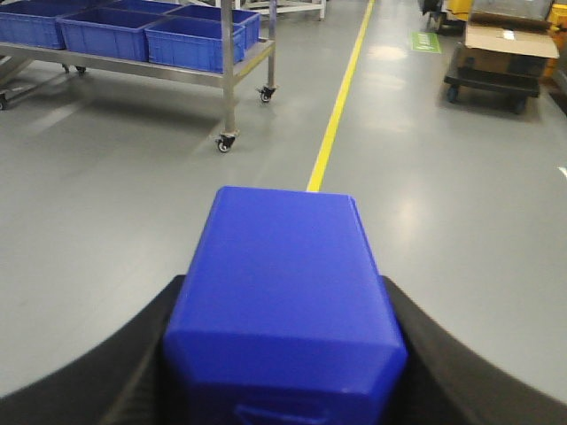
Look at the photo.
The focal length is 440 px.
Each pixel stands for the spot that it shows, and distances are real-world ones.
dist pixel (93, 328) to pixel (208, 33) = 1.64 meters
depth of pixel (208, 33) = 2.34 meters
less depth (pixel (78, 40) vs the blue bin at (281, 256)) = The blue bin at (281, 256)
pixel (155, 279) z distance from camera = 1.50 meters
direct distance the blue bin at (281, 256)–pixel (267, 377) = 0.04 meters
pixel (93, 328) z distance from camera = 1.32 meters
